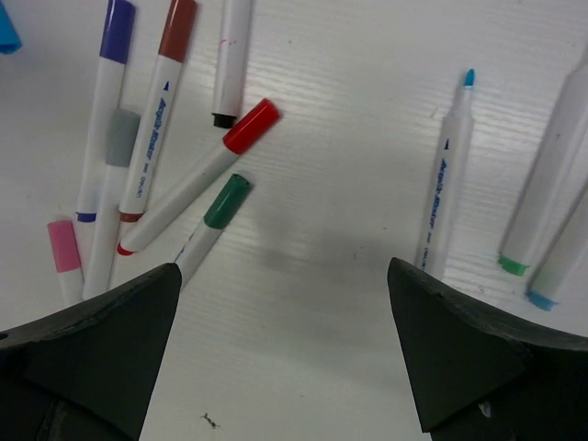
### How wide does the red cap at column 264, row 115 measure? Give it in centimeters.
approx. 1.2 centimeters

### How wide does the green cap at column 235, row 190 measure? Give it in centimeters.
approx. 1.2 centimeters

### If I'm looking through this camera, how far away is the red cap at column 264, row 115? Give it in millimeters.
approx. 177 millimeters

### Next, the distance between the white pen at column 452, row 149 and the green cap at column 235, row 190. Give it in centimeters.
approx. 10.8 centimeters

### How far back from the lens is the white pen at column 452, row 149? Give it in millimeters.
approx. 168 millimeters

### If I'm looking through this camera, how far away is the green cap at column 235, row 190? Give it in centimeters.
approx. 18.8 centimeters

